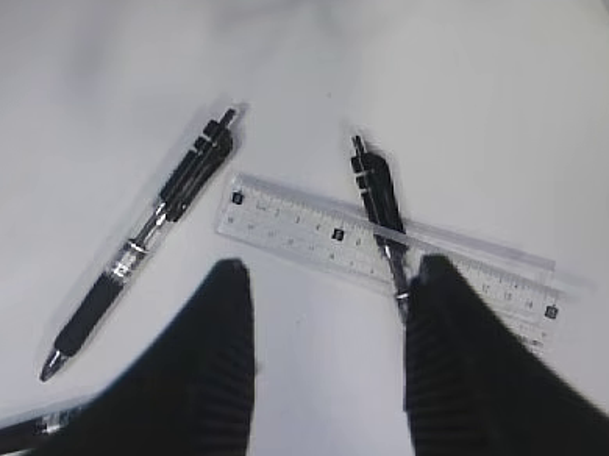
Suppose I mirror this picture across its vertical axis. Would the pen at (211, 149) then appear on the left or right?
right
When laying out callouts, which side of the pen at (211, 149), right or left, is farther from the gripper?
left
